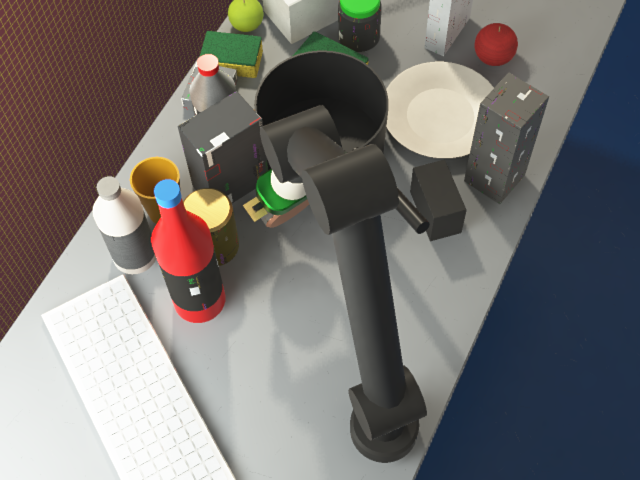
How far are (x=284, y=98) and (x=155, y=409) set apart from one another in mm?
538

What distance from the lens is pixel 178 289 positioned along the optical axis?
1289 millimetres

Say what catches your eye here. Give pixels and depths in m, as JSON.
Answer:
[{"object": "sponge", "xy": [235, 51], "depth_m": 1.576}]

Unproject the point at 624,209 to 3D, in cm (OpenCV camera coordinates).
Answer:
(72.7, -7.3, 229.1)

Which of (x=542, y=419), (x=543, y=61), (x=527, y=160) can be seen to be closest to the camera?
(x=527, y=160)

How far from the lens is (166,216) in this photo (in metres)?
1.163

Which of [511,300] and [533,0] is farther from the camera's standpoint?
[511,300]

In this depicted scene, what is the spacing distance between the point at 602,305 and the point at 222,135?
117.1 cm

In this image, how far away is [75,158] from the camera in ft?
6.596

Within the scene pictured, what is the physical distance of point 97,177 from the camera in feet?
6.997

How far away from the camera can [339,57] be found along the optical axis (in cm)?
147.6

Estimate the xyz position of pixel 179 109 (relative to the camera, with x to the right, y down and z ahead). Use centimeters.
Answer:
(-23.0, -21.3, 156.7)

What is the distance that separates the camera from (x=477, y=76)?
1.562 m

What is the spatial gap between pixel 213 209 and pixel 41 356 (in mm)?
322

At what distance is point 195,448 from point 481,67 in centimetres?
78.1

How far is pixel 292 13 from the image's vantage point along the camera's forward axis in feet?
5.133

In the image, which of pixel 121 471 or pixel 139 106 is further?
pixel 139 106

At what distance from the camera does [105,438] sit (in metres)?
1.287
